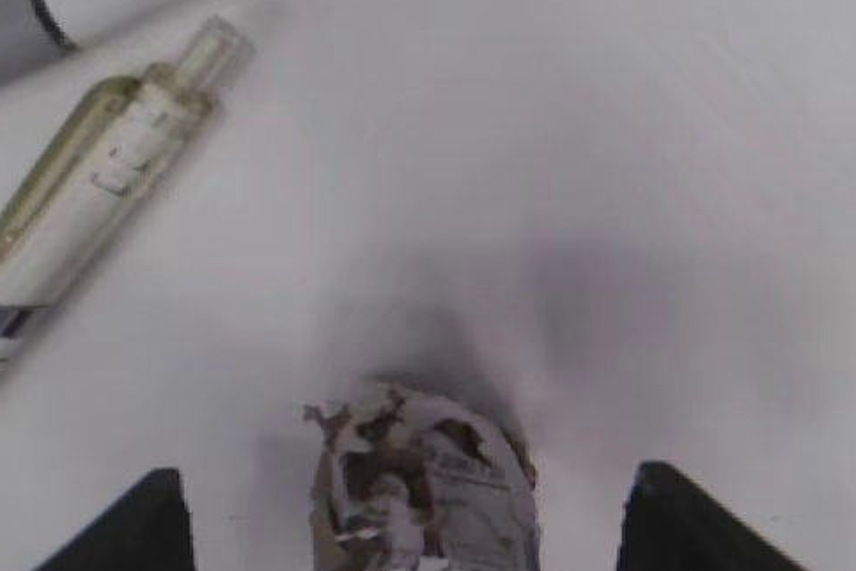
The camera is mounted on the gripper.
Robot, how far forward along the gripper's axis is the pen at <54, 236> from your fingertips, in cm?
3.1 centimetres
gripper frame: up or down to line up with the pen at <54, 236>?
up
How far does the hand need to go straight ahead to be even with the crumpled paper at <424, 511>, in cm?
1.3 centimetres
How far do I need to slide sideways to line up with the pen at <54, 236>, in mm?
54 millimetres left
